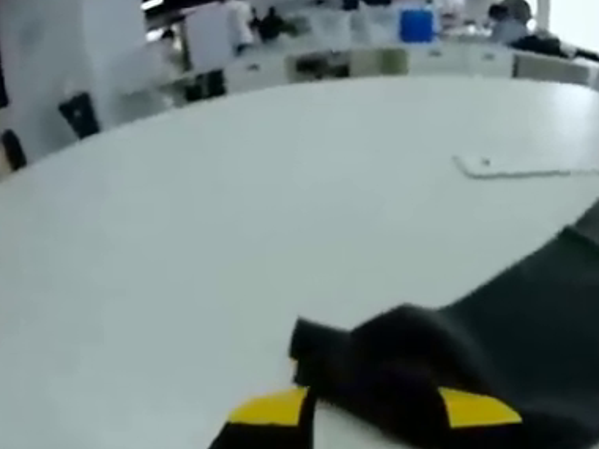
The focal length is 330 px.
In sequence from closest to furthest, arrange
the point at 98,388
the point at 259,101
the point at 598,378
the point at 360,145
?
the point at 598,378, the point at 98,388, the point at 360,145, the point at 259,101

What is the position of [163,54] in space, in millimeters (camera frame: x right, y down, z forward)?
(-949, -1111, 1887)

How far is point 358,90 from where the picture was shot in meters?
0.668

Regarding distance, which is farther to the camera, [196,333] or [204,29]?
[204,29]

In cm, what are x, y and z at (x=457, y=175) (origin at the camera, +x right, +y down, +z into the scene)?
(15.5, -5.1, 30.4)

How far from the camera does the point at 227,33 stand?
6.078 ft

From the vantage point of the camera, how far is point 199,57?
1916 mm

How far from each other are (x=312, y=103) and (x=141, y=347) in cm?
53.8

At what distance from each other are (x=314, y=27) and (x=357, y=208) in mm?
1983

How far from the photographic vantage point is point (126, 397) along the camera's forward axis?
0.159m

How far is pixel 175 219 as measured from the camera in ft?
1.047

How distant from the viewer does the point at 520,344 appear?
0.137 meters

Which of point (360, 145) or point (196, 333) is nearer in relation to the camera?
point (196, 333)

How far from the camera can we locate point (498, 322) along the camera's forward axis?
0.153 meters

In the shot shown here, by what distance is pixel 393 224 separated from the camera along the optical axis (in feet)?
0.824

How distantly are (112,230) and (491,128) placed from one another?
1.649 feet

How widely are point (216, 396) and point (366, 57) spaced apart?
14.004 ft
